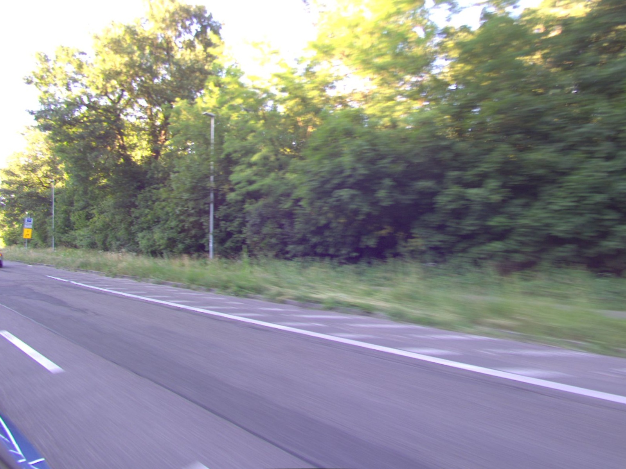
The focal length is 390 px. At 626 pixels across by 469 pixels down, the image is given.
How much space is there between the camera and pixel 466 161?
13.1 m

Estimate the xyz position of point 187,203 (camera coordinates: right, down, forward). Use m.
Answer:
(-7.88, -1.89, 24.65)

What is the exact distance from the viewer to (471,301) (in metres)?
7.85

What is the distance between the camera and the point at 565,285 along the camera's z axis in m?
10.4

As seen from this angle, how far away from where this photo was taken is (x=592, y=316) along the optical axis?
7193mm

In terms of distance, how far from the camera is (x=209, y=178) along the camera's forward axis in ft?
73.6

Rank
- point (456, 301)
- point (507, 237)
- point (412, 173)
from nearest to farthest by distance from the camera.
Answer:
1. point (456, 301)
2. point (507, 237)
3. point (412, 173)

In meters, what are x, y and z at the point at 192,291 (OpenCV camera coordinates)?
(-4.15, 1.91, 13.41)

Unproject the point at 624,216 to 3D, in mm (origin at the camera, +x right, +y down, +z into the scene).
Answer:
(8258, -466, 10315)

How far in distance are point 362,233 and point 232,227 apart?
10.0 m

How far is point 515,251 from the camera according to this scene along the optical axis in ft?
38.7

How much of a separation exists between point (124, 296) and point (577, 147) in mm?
14011

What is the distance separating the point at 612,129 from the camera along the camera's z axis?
1056 cm

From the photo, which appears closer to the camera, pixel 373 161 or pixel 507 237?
pixel 507 237

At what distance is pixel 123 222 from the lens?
3125 centimetres

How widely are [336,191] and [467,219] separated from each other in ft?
14.7

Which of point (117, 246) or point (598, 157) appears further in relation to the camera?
point (117, 246)

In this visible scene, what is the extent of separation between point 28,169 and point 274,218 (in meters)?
46.4

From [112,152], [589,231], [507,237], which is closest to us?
[589,231]

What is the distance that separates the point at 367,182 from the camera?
13.9 metres

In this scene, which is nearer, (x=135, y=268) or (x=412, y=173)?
(x=412, y=173)

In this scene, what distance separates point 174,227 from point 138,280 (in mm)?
9670

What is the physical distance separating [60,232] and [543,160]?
49929 millimetres
